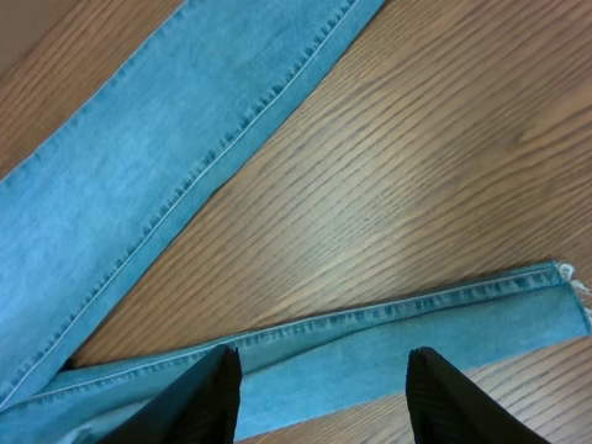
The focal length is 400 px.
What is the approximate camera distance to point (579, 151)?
0.33 m

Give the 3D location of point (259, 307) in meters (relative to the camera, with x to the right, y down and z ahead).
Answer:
(-0.036, 0.087, 0.412)

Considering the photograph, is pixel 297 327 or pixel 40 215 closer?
pixel 297 327

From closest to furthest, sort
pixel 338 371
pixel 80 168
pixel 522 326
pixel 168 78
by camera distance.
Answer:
pixel 522 326, pixel 338 371, pixel 168 78, pixel 80 168

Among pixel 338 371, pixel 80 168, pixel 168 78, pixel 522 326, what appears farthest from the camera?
pixel 80 168

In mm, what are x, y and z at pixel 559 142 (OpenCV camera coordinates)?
(230, -70, 332)

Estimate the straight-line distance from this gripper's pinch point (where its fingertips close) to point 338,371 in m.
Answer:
0.31

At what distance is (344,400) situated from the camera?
387 mm

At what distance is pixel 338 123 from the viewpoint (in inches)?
14.87

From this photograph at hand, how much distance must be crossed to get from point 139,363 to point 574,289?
1.436ft

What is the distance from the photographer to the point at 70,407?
0.46 meters

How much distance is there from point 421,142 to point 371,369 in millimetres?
217

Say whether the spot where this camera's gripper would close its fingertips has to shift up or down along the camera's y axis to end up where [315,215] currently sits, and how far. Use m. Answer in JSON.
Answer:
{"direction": "up", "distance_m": 0.041}

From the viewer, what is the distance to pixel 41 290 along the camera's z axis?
1.558ft

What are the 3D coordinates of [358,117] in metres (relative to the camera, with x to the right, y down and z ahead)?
(0.059, -0.098, 0.373)

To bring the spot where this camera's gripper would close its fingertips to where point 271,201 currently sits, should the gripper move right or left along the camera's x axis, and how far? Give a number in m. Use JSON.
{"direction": "left", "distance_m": 0.029}

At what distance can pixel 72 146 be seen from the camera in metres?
0.45

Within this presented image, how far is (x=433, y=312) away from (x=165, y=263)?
10.91 inches

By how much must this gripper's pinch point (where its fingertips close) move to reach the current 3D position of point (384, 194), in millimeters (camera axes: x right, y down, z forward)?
(77, -61, 278)

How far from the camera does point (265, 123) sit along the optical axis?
39.5cm

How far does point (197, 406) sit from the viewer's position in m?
0.07

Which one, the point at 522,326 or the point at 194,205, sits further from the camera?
the point at 194,205

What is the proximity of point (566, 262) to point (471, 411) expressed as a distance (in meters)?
0.35

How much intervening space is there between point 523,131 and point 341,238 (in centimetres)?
19.0

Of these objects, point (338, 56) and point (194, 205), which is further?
point (194, 205)

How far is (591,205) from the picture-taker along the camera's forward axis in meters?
0.33

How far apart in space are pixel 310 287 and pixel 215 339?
4.66 inches
